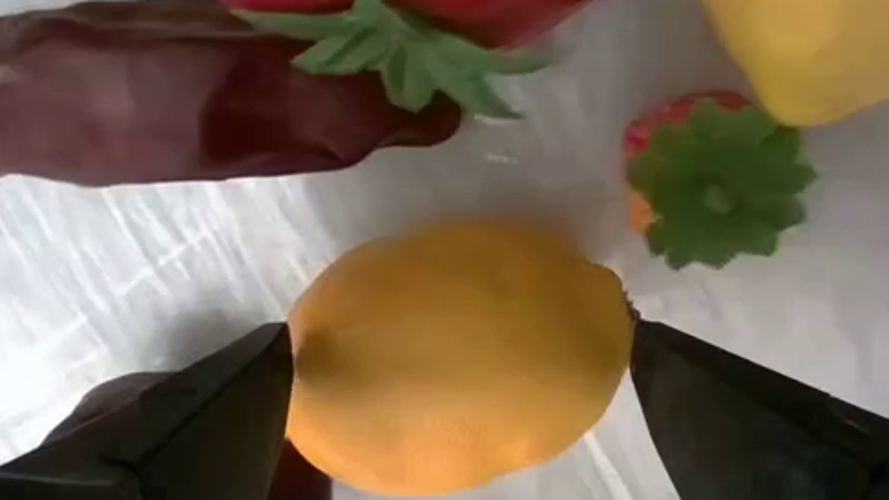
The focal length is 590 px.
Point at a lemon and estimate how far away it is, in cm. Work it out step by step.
Location: (457, 360)
Edges: (460, 221), (460, 491)
Apparent span = 491 − 221 = 270 px
Physical span ≈ 4.9 cm
Depth = focal length × physical span / apparent span = 590 × 4.9 / 270 = 10.7 cm
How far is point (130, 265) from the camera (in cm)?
16.6
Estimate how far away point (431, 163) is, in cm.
13.5
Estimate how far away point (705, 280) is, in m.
0.127
